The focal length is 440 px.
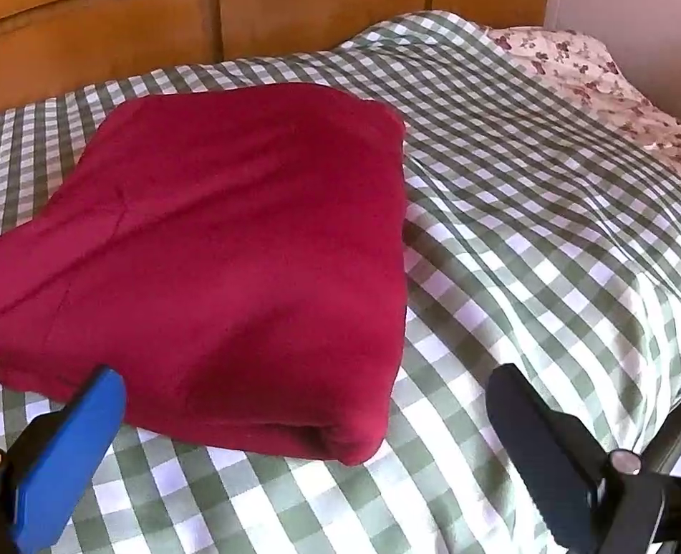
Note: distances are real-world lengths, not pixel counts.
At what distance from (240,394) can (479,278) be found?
16.6 centimetres

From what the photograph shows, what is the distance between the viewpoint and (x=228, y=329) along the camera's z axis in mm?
175

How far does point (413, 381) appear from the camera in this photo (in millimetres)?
219

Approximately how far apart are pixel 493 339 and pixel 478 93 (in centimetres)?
42.6

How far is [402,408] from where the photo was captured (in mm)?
207

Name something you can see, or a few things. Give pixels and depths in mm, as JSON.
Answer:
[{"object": "floral sheet", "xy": [626, 90], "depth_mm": 629}, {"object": "green-and-white checked bed cover", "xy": [519, 212], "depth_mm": 338}, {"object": "dark red garment", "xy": [218, 255], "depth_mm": 188}]

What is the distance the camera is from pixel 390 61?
0.56m

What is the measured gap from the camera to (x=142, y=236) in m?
0.20

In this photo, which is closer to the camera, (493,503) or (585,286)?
(493,503)

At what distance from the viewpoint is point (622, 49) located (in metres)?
0.73

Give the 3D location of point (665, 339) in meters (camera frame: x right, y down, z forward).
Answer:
(0.237, 0.049, 0.255)

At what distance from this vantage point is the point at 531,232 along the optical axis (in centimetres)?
31.1

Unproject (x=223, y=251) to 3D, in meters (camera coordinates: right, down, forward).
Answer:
(-0.051, -0.011, 0.190)

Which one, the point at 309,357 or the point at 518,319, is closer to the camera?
the point at 309,357

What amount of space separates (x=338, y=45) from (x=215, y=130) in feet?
1.66

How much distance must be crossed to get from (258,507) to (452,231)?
0.21 metres

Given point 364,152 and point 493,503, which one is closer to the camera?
point 493,503

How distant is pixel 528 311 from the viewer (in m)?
0.26
